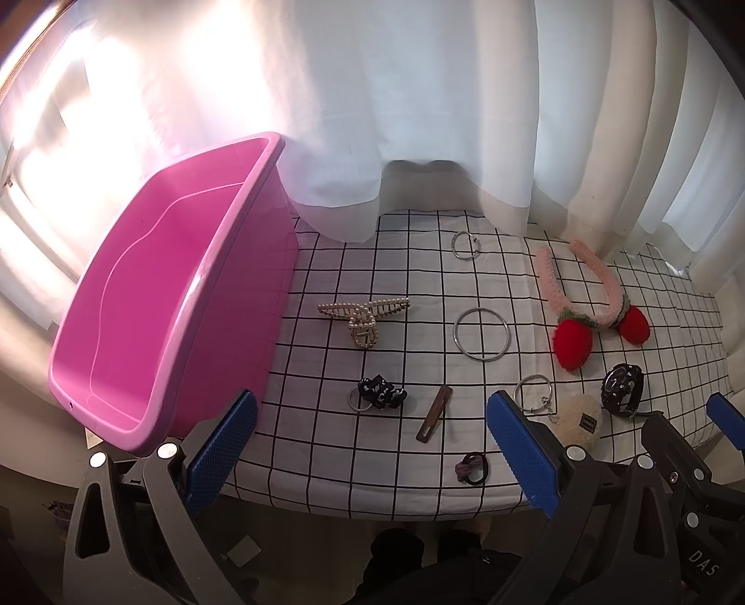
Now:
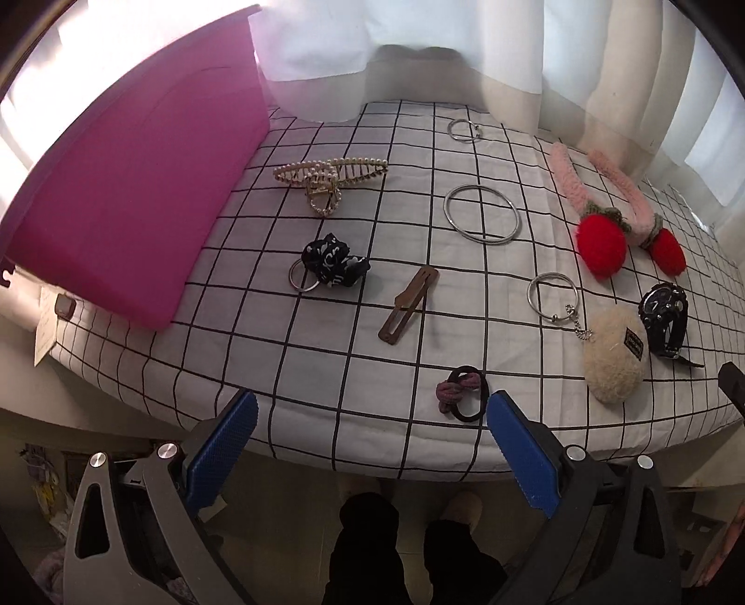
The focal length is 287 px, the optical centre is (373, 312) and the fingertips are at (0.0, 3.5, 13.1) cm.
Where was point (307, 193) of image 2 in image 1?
[351, 332]
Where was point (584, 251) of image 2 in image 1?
[558, 351]
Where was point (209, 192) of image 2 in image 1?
[265, 325]
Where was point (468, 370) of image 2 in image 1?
[475, 454]
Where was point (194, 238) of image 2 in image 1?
[262, 366]
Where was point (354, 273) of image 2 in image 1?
[397, 401]
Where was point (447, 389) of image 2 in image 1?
[462, 468]
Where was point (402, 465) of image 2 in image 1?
[436, 513]
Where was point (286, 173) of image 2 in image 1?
[329, 310]
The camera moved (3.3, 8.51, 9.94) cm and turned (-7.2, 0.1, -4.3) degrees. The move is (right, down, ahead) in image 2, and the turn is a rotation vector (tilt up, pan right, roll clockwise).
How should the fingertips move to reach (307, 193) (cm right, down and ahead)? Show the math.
Match in image 1: (351, 332)
Lens distortion: too large to triangulate
Estimated depth ≈ 22.8 cm
Right of the camera ≈ -5.7 cm
Down from the camera ≈ -10.3 cm
Offset = (right, down, depth) − fingertips = (-5.7, -10.3, 22.8) − (0.0, 3.5, 13.1) = (-5.7, -13.8, 9.7) cm
Between the fingers? no
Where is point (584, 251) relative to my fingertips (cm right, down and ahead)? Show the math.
Match in image 1: (558, 351)
Lens distortion: too large to triangulate
Estimated depth ≈ 20.2 cm
Right of the camera ≈ 19.1 cm
Down from the camera ≈ -5.5 cm
Offset = (right, down, depth) − fingertips = (19.1, -5.5, 20.2) − (0.0, 3.5, 13.1) = (19.1, -9.0, 7.1) cm
Between the fingers? no
